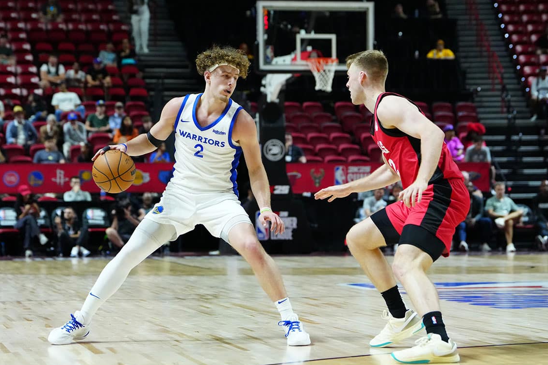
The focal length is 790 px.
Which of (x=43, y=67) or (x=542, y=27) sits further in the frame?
(x=542, y=27)

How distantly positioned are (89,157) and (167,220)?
982cm

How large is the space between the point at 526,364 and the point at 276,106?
32.7 ft

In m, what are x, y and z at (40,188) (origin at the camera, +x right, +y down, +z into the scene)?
(-4.08, 0.11, 13.73)

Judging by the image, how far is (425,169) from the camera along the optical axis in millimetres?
4187

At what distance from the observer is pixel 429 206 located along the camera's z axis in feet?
14.7

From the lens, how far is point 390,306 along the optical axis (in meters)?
4.87

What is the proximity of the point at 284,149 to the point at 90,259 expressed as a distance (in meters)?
3.77

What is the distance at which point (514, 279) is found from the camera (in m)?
9.46

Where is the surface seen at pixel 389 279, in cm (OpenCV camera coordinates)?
(71, 60, 488)

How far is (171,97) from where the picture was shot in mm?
18916

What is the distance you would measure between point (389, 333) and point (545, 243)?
11.2 m

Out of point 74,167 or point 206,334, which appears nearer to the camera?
point 206,334

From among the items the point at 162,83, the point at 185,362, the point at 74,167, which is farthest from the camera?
the point at 162,83

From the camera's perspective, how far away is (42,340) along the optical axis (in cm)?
498

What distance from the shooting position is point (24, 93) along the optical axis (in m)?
18.0

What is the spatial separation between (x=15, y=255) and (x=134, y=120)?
423 cm

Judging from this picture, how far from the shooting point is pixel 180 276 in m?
9.95

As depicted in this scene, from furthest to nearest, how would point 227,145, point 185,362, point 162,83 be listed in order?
1. point 162,83
2. point 227,145
3. point 185,362

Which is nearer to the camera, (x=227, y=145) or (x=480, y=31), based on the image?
(x=227, y=145)

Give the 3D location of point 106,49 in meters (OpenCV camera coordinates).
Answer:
(-4.09, -3.25, 19.25)

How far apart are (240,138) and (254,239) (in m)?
0.68

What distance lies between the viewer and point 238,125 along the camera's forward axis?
16.6 feet
